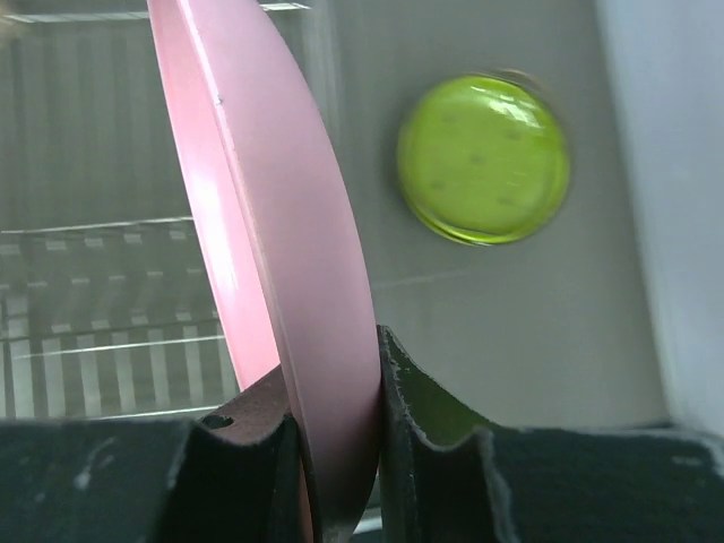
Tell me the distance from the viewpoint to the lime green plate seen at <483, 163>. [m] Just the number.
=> 0.408
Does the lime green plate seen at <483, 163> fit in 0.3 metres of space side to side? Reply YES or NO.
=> YES
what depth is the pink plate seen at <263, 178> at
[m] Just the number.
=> 0.079
